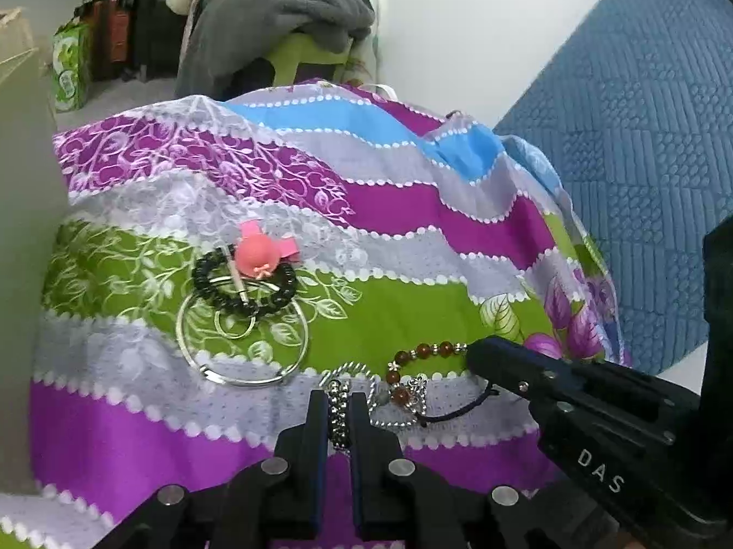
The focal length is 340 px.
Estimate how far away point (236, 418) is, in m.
0.14
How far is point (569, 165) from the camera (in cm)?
27.6
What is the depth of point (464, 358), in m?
0.19
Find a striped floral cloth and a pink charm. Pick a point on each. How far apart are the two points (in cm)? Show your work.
Striped floral cloth: at (430, 234), depth: about 23.4 cm
Pink charm: at (257, 251), depth: about 17.2 cm
Offset in the image plane: about 11.3 cm
Depth offset = 23.4 - 17.2 = 6.2 cm
Total distance = sqrt(offset in the image plane^2 + depth offset^2) = sqrt(11.3^2 + 6.2^2) = 12.9 cm
